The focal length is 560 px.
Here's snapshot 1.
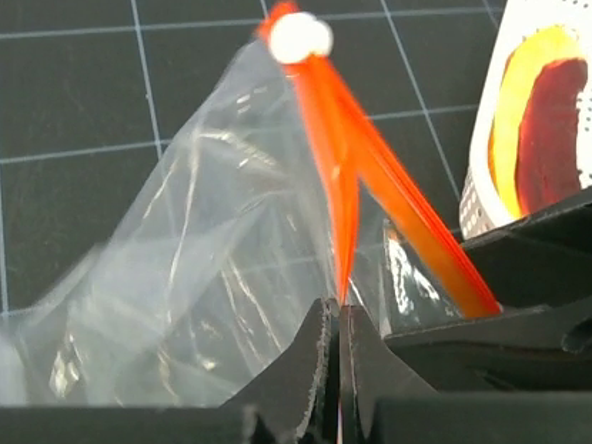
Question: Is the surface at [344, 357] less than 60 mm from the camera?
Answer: no

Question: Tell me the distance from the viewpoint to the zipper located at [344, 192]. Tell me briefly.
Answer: Roughly 155 mm from the viewpoint.

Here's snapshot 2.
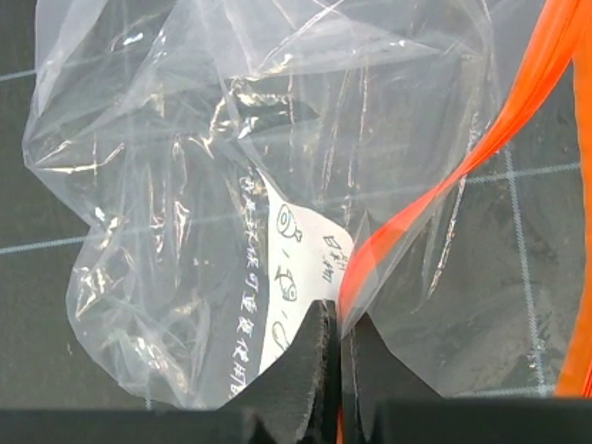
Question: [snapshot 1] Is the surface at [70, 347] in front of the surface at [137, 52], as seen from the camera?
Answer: yes

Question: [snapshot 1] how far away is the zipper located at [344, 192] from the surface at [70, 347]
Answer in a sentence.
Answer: It comes to 252 mm.

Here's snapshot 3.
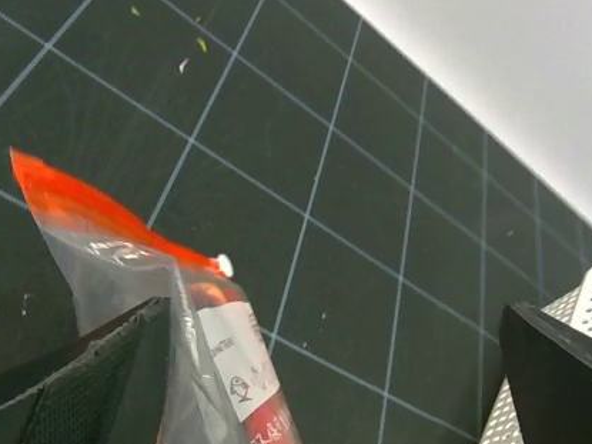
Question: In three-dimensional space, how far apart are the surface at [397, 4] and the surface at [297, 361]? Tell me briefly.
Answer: Approximately 435 mm.

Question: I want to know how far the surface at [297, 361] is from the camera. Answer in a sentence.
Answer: It's about 374 mm away.

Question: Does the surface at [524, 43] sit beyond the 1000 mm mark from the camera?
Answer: no

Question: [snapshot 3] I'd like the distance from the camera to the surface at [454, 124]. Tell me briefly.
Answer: Somewhere near 649 mm.

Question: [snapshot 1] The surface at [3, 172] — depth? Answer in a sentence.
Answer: I'd say 389 mm.

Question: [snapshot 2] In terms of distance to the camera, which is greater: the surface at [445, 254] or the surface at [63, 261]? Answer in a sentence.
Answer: The surface at [63, 261] is more distant.

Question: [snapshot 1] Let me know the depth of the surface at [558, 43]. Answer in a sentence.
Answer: The surface at [558, 43] sits about 472 mm away.

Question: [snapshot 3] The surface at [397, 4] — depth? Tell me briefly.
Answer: Somewhere near 627 mm.

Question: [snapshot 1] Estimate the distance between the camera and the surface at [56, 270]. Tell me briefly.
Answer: About 363 mm from the camera.

